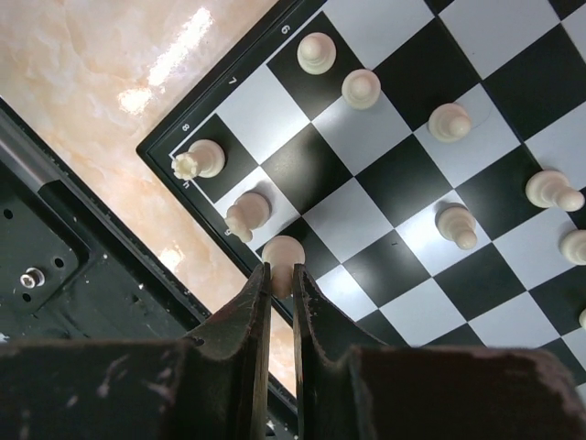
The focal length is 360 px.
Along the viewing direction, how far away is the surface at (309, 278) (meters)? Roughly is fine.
Approx. 0.13 meters.
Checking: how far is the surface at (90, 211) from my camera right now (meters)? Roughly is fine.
Approx. 0.22 meters.
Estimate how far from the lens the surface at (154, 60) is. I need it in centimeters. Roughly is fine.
Approx. 18 centimeters.
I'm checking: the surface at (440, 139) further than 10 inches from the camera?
Nope.
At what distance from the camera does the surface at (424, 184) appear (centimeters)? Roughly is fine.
Approx. 16 centimeters.
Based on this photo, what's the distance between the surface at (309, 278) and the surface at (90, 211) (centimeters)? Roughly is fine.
Approx. 17 centimeters.
